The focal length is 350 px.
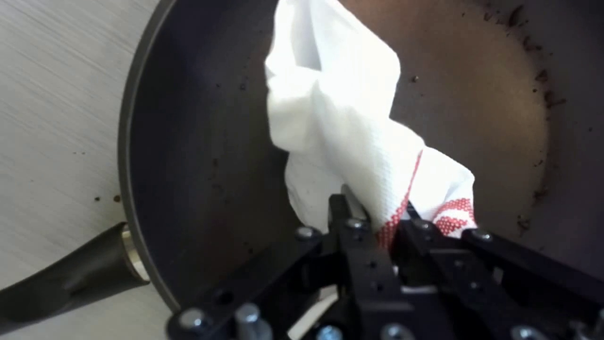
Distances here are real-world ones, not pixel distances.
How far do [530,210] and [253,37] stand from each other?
220mm

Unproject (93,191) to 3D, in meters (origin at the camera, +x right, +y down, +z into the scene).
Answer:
(-0.152, 0.015, 0.252)

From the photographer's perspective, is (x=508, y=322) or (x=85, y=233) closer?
(x=508, y=322)

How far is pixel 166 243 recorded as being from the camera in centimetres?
21.3

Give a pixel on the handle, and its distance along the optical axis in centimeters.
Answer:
(71, 279), 19.9 centimeters

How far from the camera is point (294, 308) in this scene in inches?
4.51

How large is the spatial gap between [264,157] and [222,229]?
5.9 cm

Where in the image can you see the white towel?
[349, 117]

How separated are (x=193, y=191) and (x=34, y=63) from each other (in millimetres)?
138

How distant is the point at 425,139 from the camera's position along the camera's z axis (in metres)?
0.234

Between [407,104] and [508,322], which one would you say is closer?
[508,322]

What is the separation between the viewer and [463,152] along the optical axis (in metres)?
0.235

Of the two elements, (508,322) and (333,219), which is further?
(333,219)

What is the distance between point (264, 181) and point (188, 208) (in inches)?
2.13

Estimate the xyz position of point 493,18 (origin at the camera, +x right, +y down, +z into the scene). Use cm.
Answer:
(11.7, -9.3, 21.2)

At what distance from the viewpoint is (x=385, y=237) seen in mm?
138

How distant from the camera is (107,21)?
0.744 ft

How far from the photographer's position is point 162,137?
0.212m

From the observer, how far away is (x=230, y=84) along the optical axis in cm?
23.1
